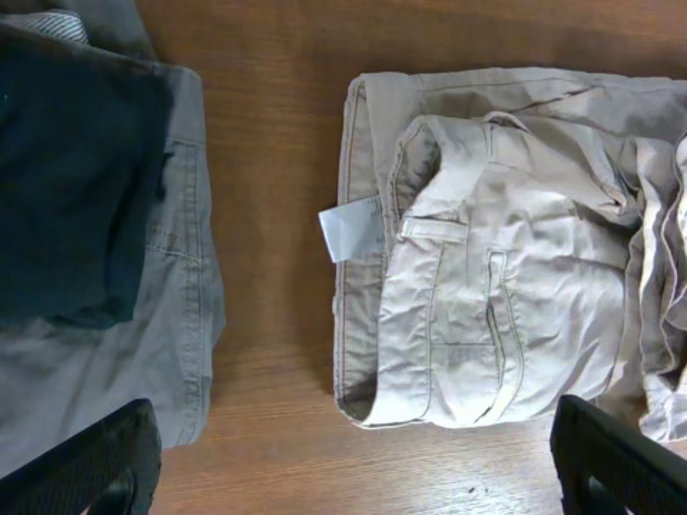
Query: If a grasp were aimed at the exact centre of this view, on which side of the gripper would the dark garment at (16, 170) be, left or right?
(A) right
(B) left
Result: (B) left
Query: After a horizontal flip of this frame, like a selfie preview, where would the grey garment at (43, 386) appear: left or right?
(A) left
(B) right
Result: (B) right
